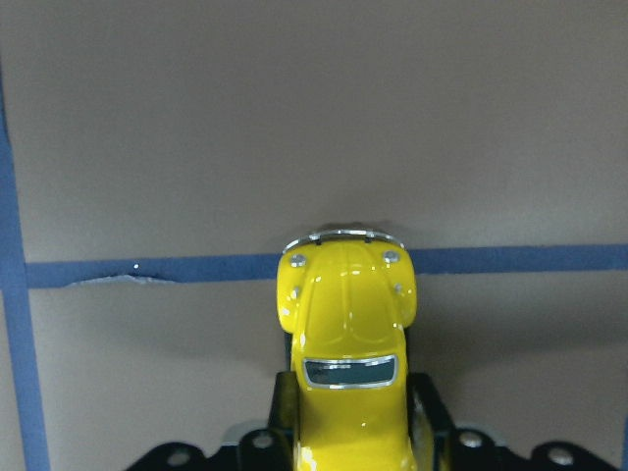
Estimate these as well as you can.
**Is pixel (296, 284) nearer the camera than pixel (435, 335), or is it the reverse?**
pixel (296, 284)

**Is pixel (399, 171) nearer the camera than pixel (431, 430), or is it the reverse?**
pixel (431, 430)

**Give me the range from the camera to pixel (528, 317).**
approximately 176 mm

